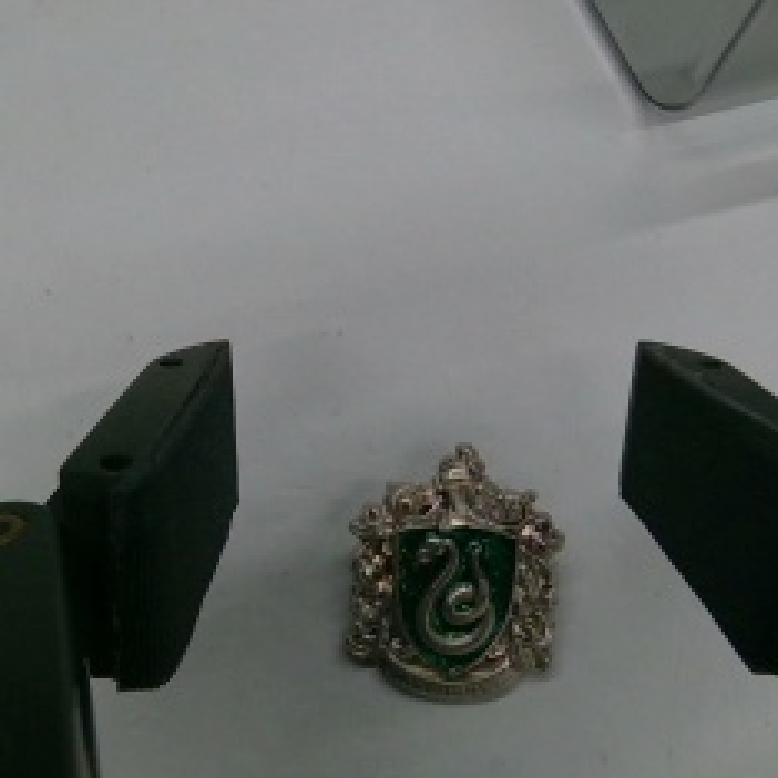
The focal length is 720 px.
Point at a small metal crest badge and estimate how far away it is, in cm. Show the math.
Position in the image: (450, 593)
Edge pixels: (448, 700), (463, 448)
Apparent size = √((463 - 448)² + (700 - 448)²) = 252 px
True size ≈ 4.1 cm
Distance from the camera = focal length · true size / apparent size = 720 · 4.1 / 252 = 11.7 cm
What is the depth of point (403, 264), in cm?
14.5
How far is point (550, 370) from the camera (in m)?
0.138
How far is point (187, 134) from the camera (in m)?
0.153
